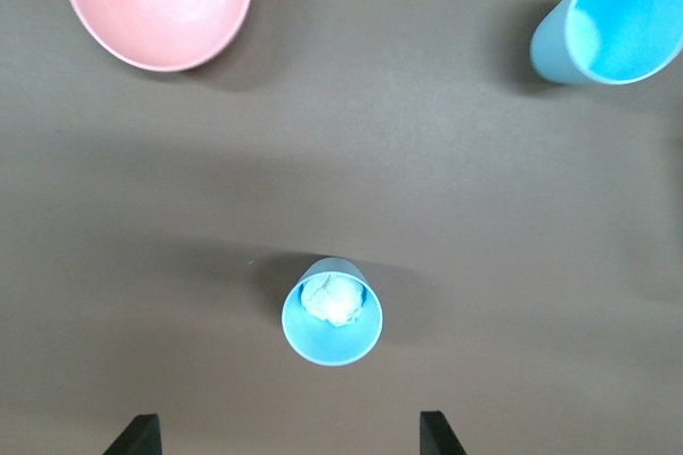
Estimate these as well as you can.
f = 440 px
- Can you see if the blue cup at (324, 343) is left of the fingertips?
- Nope.
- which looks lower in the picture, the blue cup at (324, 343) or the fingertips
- The fingertips.
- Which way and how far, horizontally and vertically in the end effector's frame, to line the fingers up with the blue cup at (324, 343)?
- Right: 16 mm and down: 36 mm.
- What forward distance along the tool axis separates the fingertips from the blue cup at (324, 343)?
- Approximately 202 mm.
